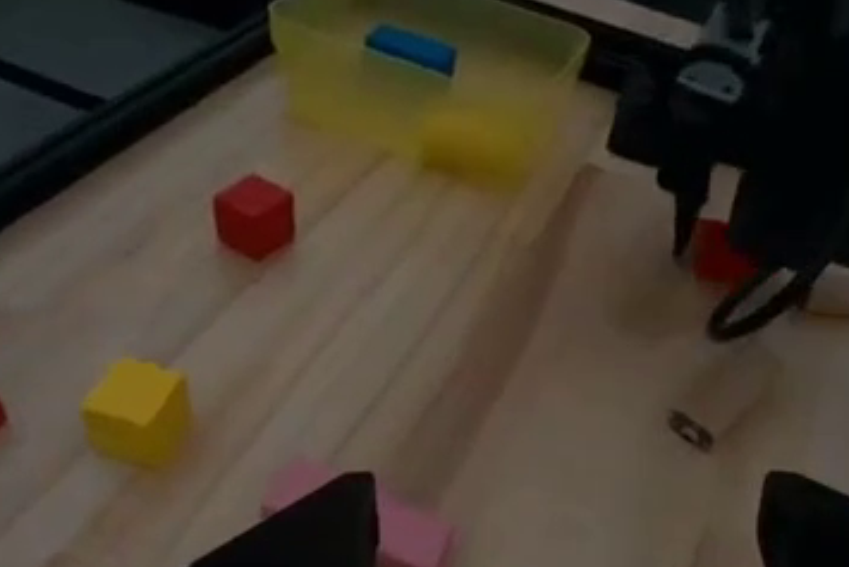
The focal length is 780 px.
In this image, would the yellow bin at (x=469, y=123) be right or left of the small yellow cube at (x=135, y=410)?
Right.
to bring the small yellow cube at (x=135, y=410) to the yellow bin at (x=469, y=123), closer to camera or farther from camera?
Farther.
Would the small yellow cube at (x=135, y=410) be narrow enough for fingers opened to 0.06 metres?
Yep.
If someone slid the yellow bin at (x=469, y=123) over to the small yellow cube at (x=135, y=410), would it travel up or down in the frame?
Down.
